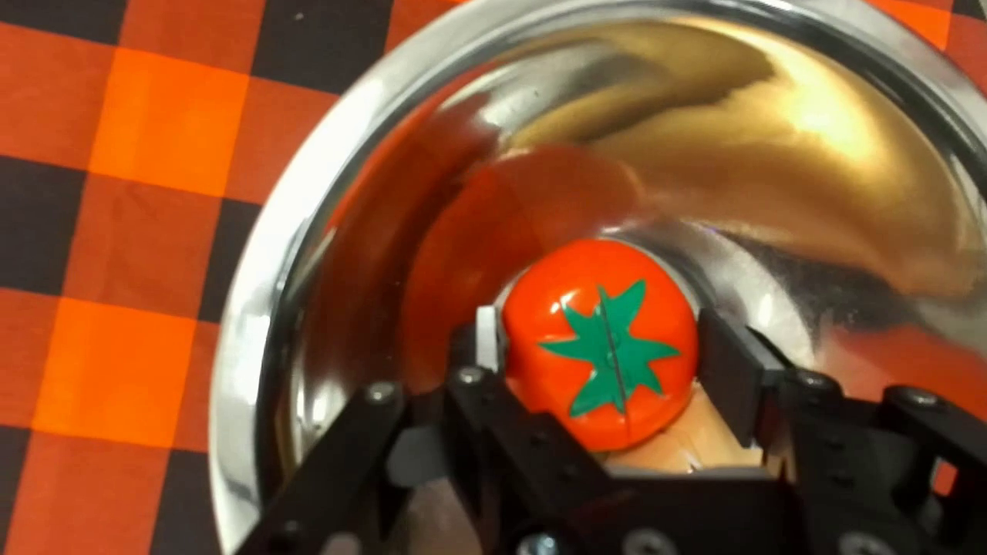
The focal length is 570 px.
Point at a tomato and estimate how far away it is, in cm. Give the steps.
Pixel: (597, 311)
Edge pixels: (531, 266), (669, 421)
Size in the image = √((669 − 531)² + (421 − 266)²) = 208 px
Physical size ≈ 5.6 cm
Distance from the camera = focal length × physical size / size in the image = 570 × 5.6 / 208 = 15.3 cm
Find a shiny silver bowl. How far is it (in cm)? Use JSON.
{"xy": [749, 136], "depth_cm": 14.7}
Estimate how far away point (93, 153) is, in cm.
17.8
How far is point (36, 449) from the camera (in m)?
0.174
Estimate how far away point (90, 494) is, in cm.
17.5
